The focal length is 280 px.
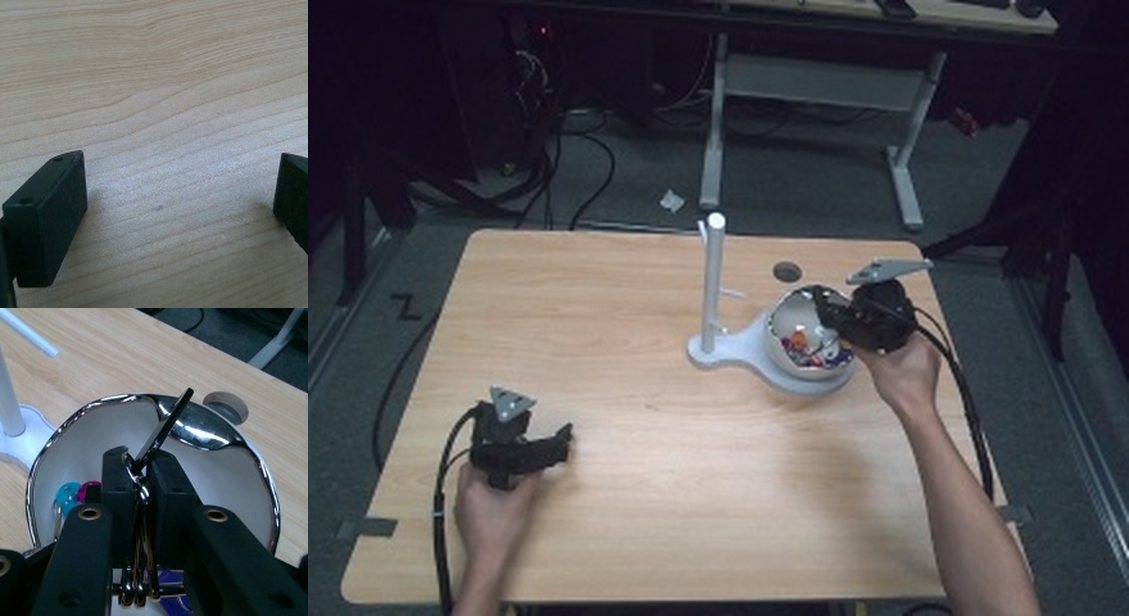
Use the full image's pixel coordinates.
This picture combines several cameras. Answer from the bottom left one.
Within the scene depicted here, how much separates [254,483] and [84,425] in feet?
0.33

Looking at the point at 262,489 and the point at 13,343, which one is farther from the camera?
the point at 13,343

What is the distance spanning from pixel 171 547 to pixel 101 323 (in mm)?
357

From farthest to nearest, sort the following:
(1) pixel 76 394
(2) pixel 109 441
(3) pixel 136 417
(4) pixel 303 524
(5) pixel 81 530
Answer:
(1) pixel 76 394 > (4) pixel 303 524 > (2) pixel 109 441 > (3) pixel 136 417 > (5) pixel 81 530

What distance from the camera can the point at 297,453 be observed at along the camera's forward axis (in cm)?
29.8

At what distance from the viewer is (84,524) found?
0.07 meters

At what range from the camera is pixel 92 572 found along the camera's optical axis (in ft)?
0.18

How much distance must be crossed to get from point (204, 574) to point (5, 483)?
0.21m

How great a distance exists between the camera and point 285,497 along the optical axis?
26.9 centimetres

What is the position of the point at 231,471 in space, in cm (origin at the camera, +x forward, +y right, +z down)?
(16.3, 4.2, 0.5)

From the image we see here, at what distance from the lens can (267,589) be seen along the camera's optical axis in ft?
0.18

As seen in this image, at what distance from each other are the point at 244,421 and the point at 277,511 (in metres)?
0.19

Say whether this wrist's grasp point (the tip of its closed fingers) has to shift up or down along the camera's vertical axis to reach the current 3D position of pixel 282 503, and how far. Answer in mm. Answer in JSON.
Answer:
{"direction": "down", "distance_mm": 28}

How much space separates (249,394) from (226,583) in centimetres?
30.7

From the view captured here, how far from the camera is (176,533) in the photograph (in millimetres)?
84

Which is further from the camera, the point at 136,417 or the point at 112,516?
the point at 136,417

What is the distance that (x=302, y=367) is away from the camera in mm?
1418

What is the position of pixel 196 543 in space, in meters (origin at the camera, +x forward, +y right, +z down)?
(0.072, 0.011, 0.021)

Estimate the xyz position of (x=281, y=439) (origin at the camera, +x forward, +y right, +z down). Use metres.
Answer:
(0.305, 0.128, -0.023)

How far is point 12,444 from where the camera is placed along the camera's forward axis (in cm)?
23.4

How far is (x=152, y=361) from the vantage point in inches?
13.35

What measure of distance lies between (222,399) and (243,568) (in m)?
0.30

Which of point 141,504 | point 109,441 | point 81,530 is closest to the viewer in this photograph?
point 81,530

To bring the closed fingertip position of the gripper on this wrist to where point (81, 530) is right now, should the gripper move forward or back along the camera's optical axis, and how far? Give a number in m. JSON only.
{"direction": "back", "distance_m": 0.046}

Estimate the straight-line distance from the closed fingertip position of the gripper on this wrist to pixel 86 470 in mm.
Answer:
89

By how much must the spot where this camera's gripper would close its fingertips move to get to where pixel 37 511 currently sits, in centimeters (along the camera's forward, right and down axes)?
(3.3, -5.6, 1.9)
